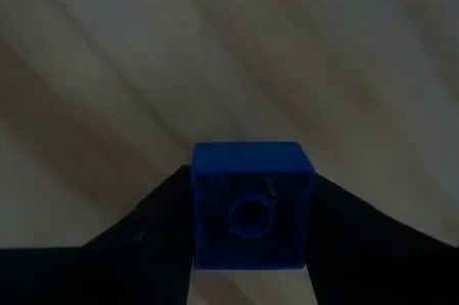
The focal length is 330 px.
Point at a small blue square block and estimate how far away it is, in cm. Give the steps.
Pixel: (251, 177)
Edge pixels: (252, 142), (252, 268)
Apparent span = 268 - 142 = 126 px
Physical span ~ 3.5 cm
Depth = focal length * physical span / apparent span = 330 * 3.5 / 126 = 9.2 cm
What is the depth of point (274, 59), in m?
0.12
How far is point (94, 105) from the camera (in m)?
0.12
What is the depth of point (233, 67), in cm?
11.9
